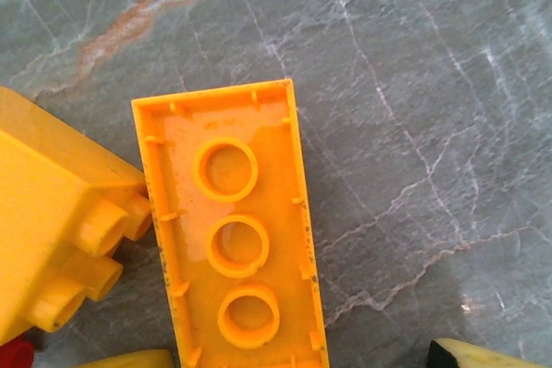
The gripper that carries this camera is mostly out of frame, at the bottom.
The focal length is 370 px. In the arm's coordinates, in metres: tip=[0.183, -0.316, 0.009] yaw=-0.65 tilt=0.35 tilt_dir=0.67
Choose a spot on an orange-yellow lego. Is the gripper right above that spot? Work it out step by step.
Orange-yellow lego: at (221, 149)
Going straight down, the gripper lands at: (297, 359)
Offset right in the image ~ -0.016 m
Offset up in the image ~ 0.052 m
Image right, in the arm's axes = (cos(yaw), sin(yaw)) = (cos(-0.65), sin(-0.65)) = (0.796, -0.605)
Image up, in the arm's axes = (-sin(yaw), cos(yaw)) = (0.605, 0.796)
Move = offset right * image right + offset up * image up = -0.016 * (0.796, -0.605) + 0.052 * (0.605, 0.796) = (0.019, 0.051) m
New position = tip + move = (0.183, -0.316) + (0.019, 0.051) = (0.202, -0.265) m
Length of the move = sqrt(0.019**2 + 0.051**2) = 0.054 m
Lined up (within 0.02 m)? 0.054 >= 0.02, so no
